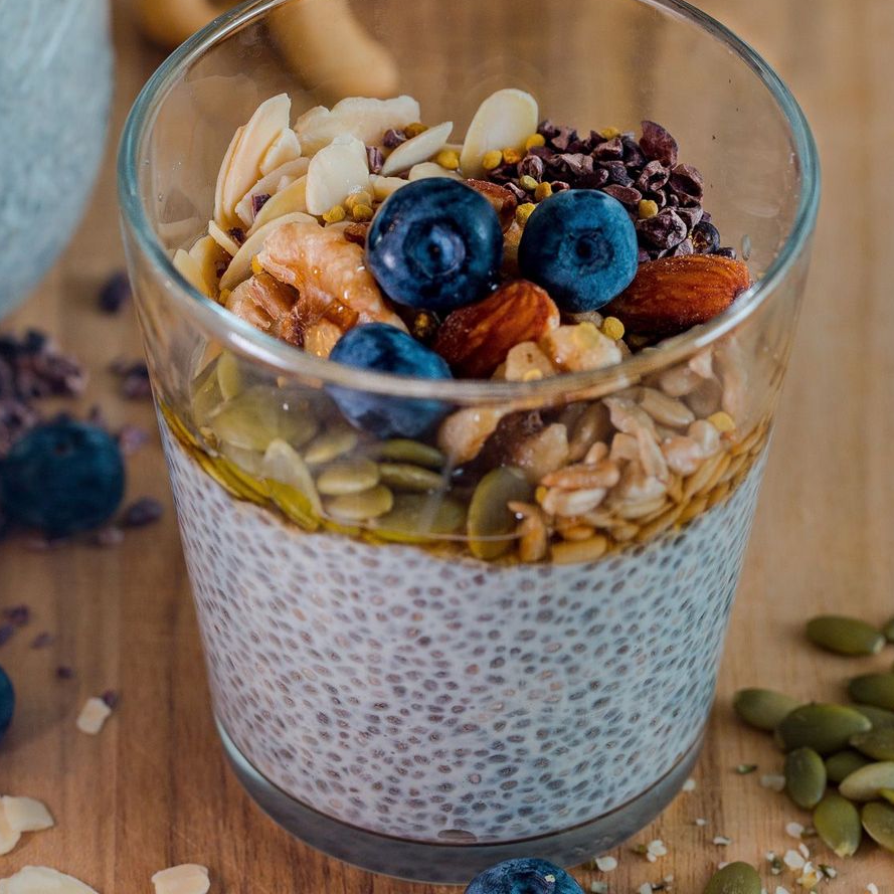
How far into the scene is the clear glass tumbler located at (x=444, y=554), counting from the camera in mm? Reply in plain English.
The depth is 282mm.
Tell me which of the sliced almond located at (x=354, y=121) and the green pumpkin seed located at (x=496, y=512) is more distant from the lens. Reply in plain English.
The sliced almond is more distant.
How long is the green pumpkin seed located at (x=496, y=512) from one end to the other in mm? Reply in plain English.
It's about 10mm long.
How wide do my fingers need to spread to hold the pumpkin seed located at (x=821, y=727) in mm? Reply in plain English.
Close to 7mm.
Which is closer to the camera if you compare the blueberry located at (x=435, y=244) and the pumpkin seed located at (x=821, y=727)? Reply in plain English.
It's the blueberry.
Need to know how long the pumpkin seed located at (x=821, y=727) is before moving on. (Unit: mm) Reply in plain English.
Maybe 13mm.
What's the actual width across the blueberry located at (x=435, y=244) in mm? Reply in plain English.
Somewhere near 15mm.
